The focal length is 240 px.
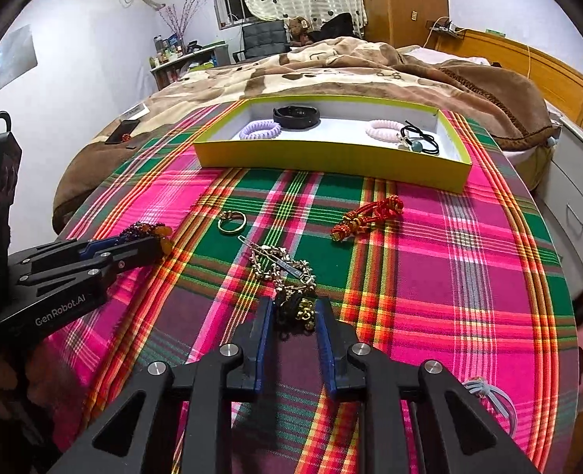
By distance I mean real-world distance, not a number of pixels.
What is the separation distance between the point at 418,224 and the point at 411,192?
3.8cm

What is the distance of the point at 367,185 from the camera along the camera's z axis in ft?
0.645

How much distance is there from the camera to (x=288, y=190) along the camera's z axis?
0.669ft

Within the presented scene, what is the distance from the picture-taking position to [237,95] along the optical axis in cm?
66.8

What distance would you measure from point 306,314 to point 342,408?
56 mm

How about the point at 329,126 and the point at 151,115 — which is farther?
the point at 151,115

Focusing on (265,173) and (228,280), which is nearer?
(228,280)

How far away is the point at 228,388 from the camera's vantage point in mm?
62

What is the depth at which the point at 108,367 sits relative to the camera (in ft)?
0.362

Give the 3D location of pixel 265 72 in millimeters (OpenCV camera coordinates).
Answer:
(-108, -693, 829)

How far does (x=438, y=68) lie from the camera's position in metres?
0.671

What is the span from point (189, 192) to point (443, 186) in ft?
0.809

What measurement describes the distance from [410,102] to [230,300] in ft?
1.048

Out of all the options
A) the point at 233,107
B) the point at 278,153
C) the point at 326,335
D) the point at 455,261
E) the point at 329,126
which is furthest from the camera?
the point at 233,107

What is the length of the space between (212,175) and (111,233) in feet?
0.435

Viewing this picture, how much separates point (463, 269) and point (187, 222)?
220 mm

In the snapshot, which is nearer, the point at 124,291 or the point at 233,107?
the point at 124,291

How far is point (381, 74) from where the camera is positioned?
74.5 cm

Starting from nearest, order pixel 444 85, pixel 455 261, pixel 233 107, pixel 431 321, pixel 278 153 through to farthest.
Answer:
pixel 431 321 → pixel 455 261 → pixel 278 153 → pixel 233 107 → pixel 444 85

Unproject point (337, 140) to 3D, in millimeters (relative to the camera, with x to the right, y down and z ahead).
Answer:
(52, -110, 255)

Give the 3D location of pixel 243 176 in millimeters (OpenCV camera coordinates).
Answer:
(-48, -61, 230)

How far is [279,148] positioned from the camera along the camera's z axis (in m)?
0.210

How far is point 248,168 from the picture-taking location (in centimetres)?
23.9
